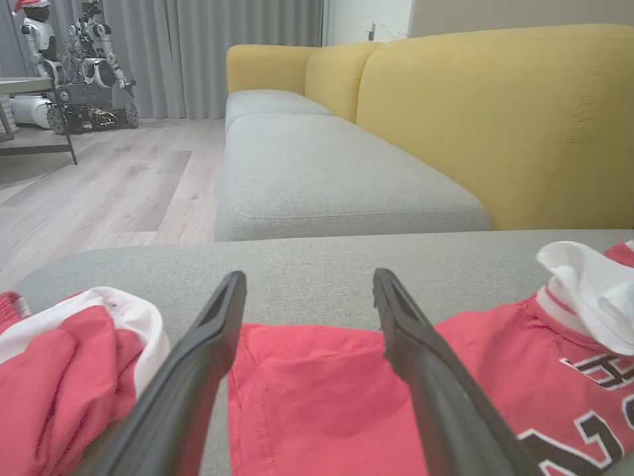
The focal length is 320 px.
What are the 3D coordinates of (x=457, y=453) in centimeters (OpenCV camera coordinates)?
(2.5, 3.8, 5.5)

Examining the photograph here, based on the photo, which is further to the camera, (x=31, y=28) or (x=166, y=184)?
(x=31, y=28)

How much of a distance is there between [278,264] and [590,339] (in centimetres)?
27.9

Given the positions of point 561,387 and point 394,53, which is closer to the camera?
point 561,387

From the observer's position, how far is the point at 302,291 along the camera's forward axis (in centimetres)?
31.6

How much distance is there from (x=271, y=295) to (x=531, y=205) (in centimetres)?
60.5

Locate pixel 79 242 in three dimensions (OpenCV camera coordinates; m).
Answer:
(-0.830, 0.016, 1.086)

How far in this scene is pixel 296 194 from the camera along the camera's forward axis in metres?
0.62

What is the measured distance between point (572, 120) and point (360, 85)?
1078 millimetres

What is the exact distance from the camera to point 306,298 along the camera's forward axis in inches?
12.05

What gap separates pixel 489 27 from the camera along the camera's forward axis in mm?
1186

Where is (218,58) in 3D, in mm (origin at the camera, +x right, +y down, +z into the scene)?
(-980, -1784, 3220)

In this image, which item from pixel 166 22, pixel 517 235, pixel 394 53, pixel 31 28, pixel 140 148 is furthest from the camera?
pixel 166 22

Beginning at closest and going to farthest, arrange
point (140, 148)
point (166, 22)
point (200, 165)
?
point (200, 165) < point (140, 148) < point (166, 22)

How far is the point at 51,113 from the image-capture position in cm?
248.5

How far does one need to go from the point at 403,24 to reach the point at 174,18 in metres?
2.39

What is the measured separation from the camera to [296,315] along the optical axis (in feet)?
0.93

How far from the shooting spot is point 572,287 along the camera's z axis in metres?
0.22

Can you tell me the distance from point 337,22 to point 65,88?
2.27 m

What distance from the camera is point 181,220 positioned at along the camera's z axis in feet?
4.20

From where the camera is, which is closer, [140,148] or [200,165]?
[200,165]

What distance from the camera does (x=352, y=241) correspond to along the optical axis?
430 millimetres

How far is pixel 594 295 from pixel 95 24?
139.17 inches
